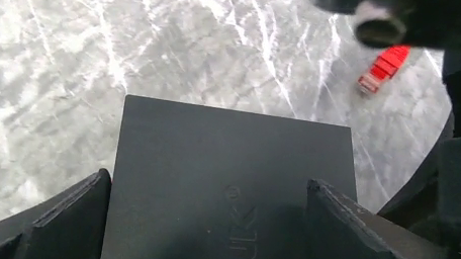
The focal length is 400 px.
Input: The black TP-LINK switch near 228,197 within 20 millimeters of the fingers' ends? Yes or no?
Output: yes
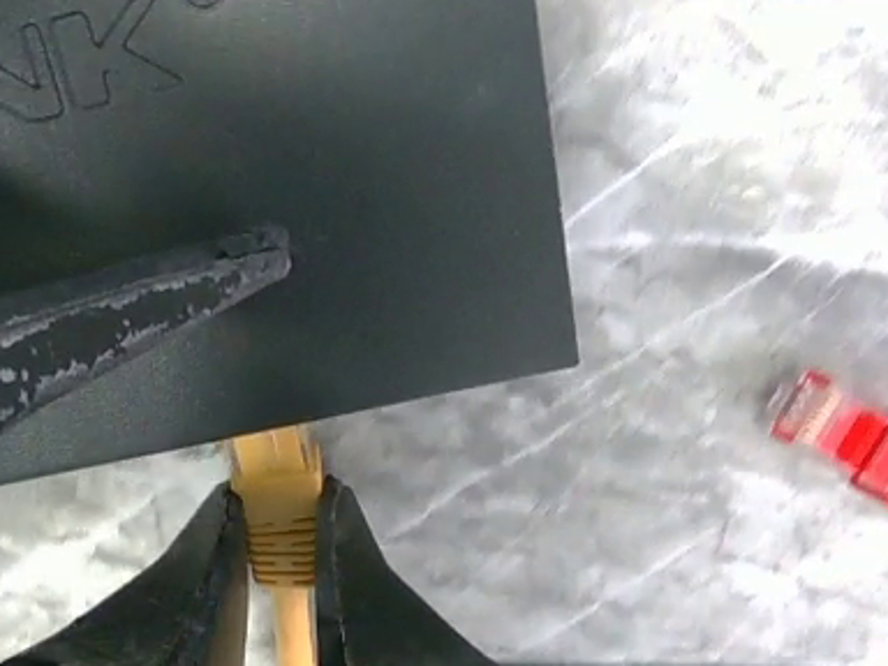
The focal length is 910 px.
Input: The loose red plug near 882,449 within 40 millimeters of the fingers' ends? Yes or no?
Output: no
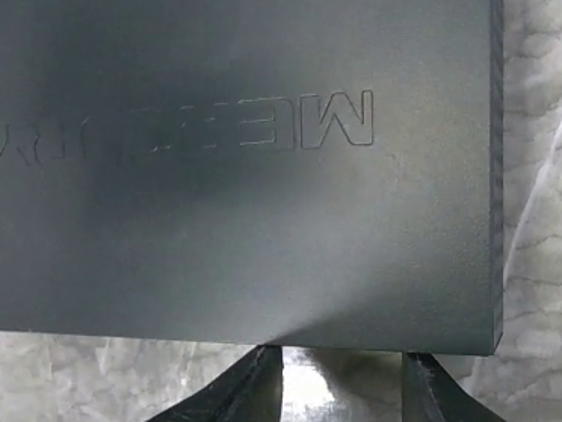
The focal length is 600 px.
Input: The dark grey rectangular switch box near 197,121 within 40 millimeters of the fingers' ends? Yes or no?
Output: no
